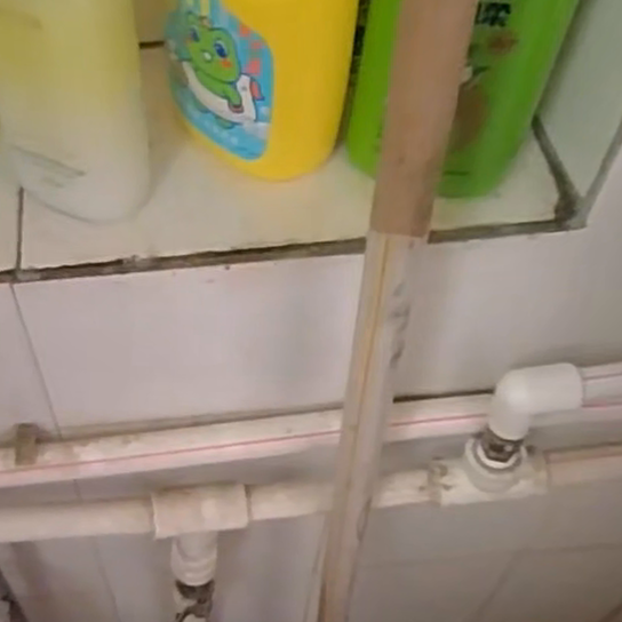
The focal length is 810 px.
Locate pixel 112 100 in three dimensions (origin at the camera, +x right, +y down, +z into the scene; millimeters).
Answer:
(-96, -101, 383)

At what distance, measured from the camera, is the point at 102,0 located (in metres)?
0.351

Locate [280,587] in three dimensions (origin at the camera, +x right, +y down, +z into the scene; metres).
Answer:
(-0.032, 0.267, 0.778)

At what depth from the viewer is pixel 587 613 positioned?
1.062 m

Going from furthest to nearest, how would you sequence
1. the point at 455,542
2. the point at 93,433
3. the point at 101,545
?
the point at 455,542, the point at 101,545, the point at 93,433

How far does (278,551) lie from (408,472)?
0.205 m

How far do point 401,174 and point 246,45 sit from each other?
0.123m

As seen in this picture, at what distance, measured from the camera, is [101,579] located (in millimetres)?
739

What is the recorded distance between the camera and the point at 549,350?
1.801ft

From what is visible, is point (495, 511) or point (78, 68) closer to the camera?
point (78, 68)

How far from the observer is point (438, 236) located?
1.475 ft

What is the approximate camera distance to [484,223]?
17.97 inches

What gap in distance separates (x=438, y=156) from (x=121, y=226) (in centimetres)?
18.7

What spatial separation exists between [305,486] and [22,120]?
311mm

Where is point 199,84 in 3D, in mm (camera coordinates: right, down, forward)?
(-62, -121, 439)

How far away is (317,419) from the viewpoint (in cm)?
53.1

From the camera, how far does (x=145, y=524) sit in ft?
1.735

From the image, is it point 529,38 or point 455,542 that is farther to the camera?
point 455,542

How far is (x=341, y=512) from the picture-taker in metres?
0.519

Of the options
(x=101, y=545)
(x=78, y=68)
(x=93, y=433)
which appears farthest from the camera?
(x=101, y=545)

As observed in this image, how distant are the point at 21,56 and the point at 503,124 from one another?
0.761 feet

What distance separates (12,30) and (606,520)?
768 millimetres
